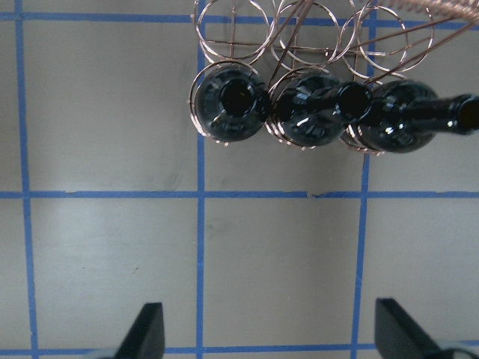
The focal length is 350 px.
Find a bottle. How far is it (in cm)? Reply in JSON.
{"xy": [313, 110], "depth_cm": 29.9}
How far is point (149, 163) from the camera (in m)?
0.485
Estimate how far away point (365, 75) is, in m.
0.484
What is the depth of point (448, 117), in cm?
25.3
